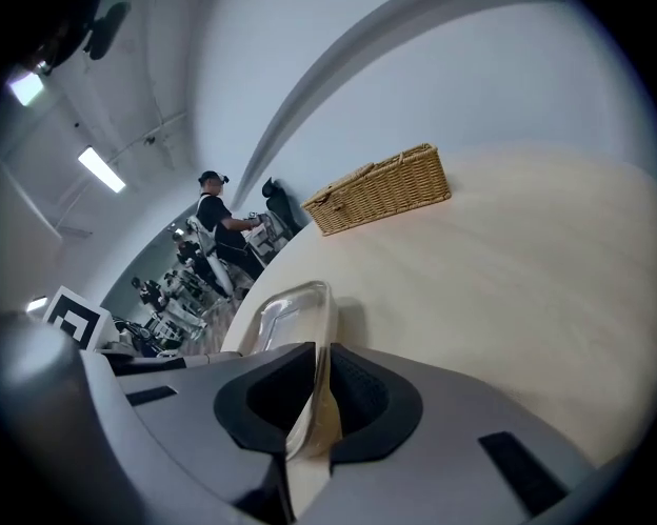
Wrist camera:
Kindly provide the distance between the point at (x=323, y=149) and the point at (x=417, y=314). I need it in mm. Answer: It's about 1352 mm.
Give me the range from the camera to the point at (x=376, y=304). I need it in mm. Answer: Somewhere near 169 mm.
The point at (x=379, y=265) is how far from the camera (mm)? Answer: Somewhere near 214 mm.
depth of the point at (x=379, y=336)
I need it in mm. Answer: Approximately 139 mm.
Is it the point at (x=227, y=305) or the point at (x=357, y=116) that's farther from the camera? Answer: The point at (x=227, y=305) is farther.
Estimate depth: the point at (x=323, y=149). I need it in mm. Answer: The depth is 1102 mm.
